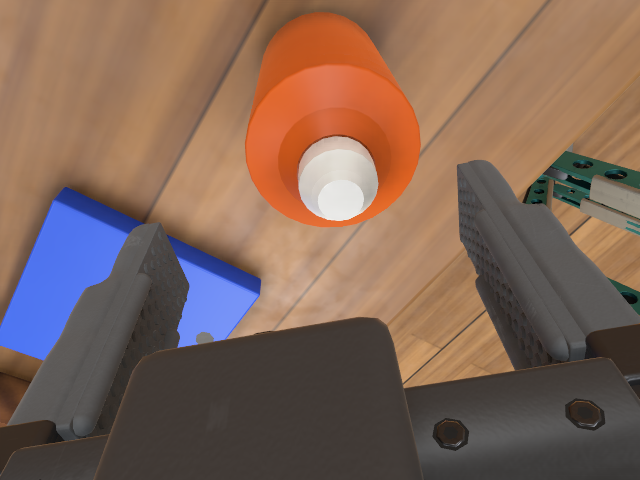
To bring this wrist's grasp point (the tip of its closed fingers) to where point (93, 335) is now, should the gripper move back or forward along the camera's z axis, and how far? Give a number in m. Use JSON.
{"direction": "back", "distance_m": 0.046}

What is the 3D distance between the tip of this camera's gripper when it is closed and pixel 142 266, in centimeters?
5.4

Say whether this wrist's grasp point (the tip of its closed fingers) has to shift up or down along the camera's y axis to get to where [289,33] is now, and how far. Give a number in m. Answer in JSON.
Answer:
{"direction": "up", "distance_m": 0.098}

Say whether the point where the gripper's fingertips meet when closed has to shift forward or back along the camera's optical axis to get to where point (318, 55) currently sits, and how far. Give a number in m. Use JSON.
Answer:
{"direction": "forward", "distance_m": 0.024}

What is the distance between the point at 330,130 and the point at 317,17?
109 millimetres

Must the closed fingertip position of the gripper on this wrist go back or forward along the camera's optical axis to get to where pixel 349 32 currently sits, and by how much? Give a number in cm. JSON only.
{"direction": "forward", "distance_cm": 6.6}

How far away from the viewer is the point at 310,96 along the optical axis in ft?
0.563

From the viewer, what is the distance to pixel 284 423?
46 millimetres

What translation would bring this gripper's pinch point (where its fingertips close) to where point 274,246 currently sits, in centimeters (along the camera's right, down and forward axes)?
(-3.1, 0.8, 19.4)

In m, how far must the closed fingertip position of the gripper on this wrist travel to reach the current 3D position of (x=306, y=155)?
0.028

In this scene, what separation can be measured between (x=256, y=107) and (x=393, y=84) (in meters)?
0.051

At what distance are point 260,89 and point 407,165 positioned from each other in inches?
2.63

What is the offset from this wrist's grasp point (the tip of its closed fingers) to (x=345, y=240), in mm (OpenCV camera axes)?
(21, 4, 194)

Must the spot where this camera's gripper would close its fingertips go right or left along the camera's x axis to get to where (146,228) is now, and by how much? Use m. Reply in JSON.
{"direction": "left", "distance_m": 0.052}

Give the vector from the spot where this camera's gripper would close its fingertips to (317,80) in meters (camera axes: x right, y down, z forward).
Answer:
(0.001, -0.053, 0.013)

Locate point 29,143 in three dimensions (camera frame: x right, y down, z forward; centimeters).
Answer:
(-18.2, -6.0, 30.0)

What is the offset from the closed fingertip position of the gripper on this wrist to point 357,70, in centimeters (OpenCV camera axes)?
(1.6, -5.7, 1.3)

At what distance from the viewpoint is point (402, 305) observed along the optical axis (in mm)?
390

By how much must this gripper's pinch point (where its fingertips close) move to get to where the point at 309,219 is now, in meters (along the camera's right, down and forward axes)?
(-0.002, -0.005, 0.045)

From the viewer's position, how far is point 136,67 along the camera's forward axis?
27.7 centimetres
